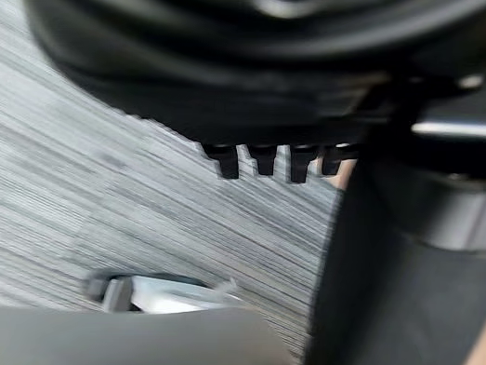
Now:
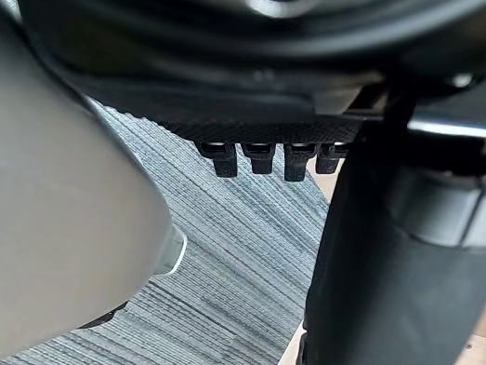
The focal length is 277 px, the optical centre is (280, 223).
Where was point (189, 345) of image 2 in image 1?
out of view
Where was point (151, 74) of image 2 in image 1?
on the gripper
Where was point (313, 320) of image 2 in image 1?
on the gripper
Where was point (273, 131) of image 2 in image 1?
on the gripper
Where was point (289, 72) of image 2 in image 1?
on the gripper
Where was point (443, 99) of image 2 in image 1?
on the gripper
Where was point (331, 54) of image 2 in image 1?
on the gripper
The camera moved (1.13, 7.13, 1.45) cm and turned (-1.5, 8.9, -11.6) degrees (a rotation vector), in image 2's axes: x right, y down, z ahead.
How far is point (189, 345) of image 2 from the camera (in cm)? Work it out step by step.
Same point in image 1: out of view, so can't triangulate
Estimated depth ≈ 49.0 cm
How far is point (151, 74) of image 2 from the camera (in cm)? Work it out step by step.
Same point in image 1: it moves with the camera, so can't triangulate
Estimated depth ≈ 4.5 cm
